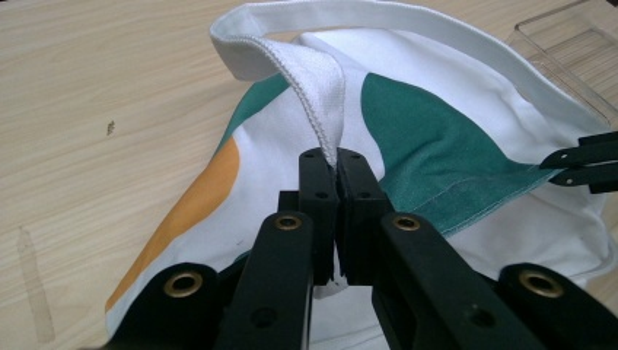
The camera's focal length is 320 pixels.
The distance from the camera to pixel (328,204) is 9 centimeters.
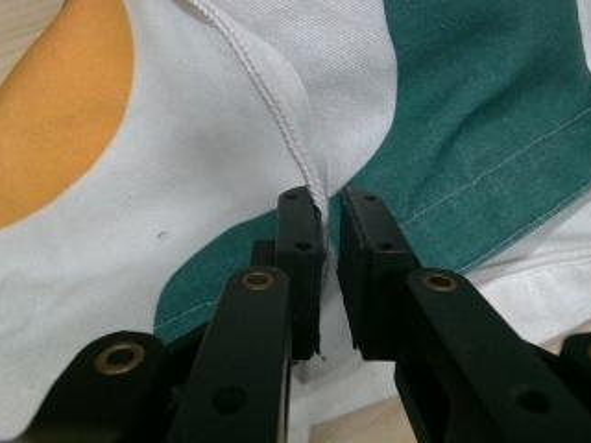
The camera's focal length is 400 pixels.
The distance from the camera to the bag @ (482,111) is 15 centimeters.
